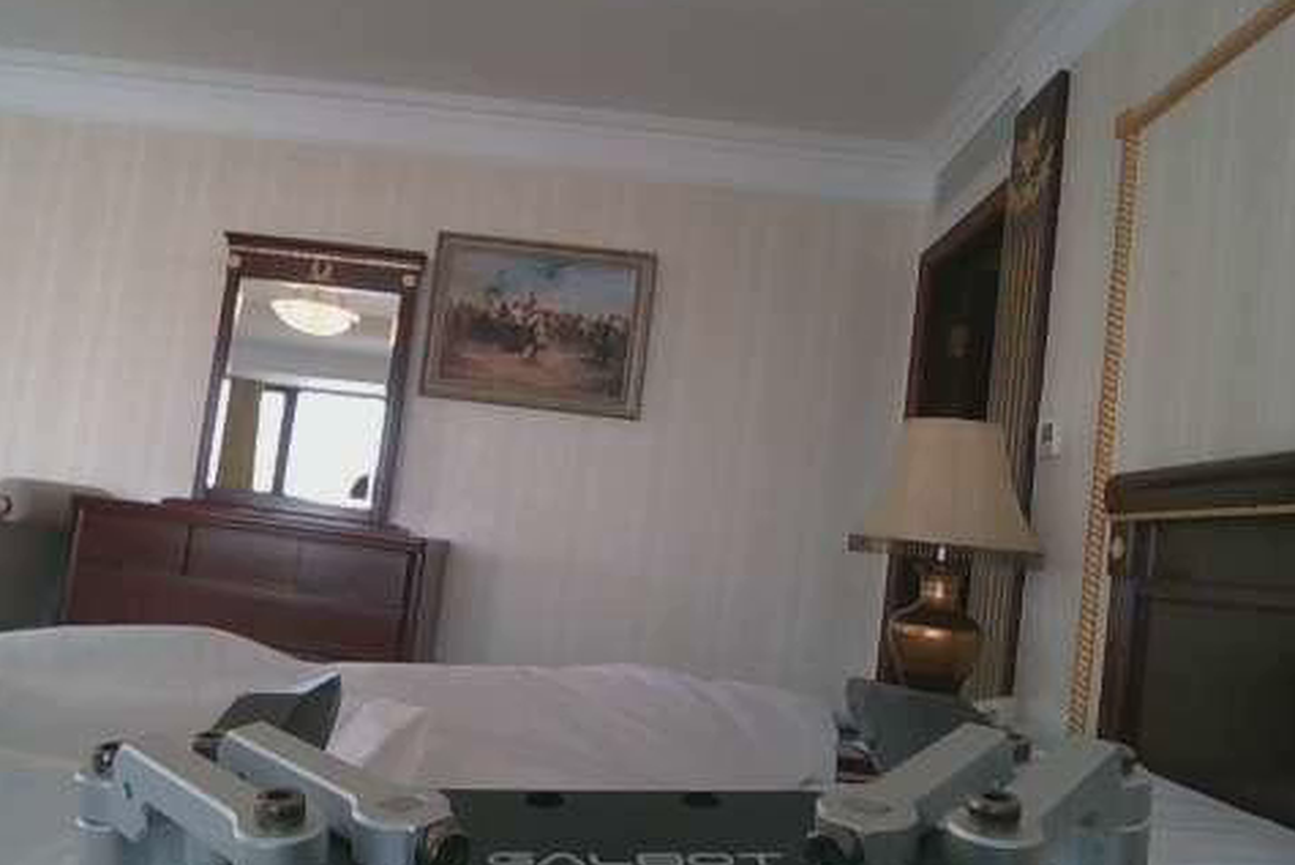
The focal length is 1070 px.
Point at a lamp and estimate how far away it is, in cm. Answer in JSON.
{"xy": [950, 497], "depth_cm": 235.1}
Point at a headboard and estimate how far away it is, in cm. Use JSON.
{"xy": [1271, 579], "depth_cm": 152.4}
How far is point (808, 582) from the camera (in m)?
3.705
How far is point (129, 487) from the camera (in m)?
3.826
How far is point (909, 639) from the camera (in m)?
2.404
